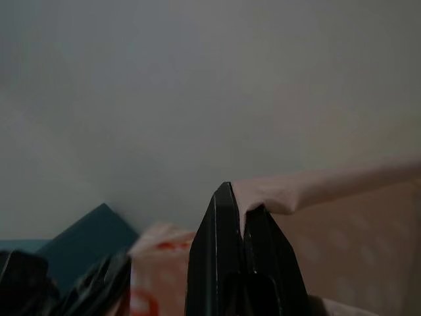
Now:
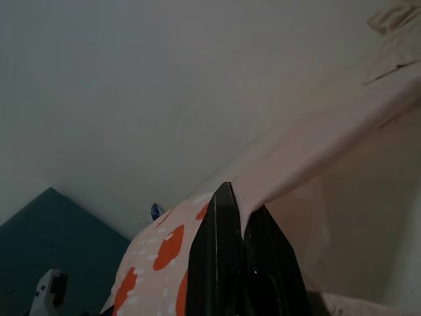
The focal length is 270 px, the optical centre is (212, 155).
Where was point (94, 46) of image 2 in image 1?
[158, 75]
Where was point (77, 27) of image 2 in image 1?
[145, 57]
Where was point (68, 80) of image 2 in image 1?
[132, 106]
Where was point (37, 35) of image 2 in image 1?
[110, 64]
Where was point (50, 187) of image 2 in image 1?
[104, 203]
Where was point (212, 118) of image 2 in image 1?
[269, 154]
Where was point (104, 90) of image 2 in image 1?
[163, 117]
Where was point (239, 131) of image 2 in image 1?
[297, 171]
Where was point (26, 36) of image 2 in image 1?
[101, 65]
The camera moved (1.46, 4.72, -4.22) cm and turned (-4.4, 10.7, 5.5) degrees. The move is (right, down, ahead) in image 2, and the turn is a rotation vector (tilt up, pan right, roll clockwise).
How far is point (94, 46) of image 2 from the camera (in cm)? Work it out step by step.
In image 1: (158, 75)
Lens distortion: small
Corrected for the turn = (158, 75) rotated by (4.4, -10.7, -5.5) degrees = (91, 55)
Shift in y = 55 − 46 = 9 px, too small to triangulate
Estimated depth ≈ 87.7 cm
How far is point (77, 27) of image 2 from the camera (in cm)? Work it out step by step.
In image 1: (145, 57)
Lens distortion: small
Corrected for the turn = (145, 57) rotated by (4.4, -10.7, -5.5) degrees = (74, 35)
Shift in y = 35 − 27 = 8 px, too small to triangulate
Estimated depth ≈ 86.0 cm
